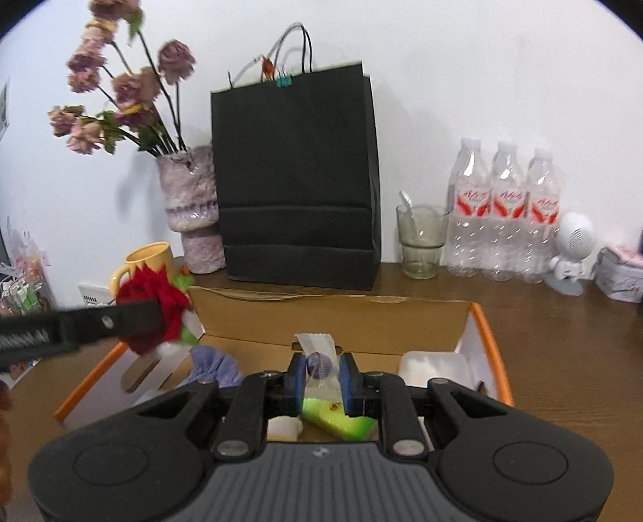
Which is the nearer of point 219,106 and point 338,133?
point 338,133

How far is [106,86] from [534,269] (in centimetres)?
108.5

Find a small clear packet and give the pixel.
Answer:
(318,361)

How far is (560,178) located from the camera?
36.6cm

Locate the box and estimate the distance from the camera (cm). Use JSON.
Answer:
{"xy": [334, 317], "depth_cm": 31.2}

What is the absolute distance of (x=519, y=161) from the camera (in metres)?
0.383

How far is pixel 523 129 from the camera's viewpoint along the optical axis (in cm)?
35.6

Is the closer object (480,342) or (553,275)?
(480,342)

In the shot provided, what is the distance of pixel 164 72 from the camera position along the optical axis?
310 mm

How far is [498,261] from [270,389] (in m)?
0.475

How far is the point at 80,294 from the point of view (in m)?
1.011

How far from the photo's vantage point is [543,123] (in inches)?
13.21

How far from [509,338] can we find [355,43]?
0.507 m

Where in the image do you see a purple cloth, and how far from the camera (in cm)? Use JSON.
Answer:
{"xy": [215, 366], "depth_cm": 25.2}

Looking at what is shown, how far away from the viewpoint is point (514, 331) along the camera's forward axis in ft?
1.078

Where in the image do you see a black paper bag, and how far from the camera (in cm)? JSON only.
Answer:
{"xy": [297, 181], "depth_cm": 40.9}

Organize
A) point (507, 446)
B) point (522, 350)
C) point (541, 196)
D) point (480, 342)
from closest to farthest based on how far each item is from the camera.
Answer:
1. point (507, 446)
2. point (480, 342)
3. point (522, 350)
4. point (541, 196)

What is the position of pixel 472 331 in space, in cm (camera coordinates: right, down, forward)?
(14.1, 4.1, 25.6)

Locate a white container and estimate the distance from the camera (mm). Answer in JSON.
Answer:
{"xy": [432, 366], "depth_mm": 238}

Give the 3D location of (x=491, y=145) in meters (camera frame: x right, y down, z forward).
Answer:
(0.276, -0.234, 0.391)

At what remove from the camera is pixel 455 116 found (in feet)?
1.277

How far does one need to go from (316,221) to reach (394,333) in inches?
8.17

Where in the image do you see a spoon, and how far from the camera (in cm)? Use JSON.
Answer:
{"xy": [407, 200], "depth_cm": 48.4}
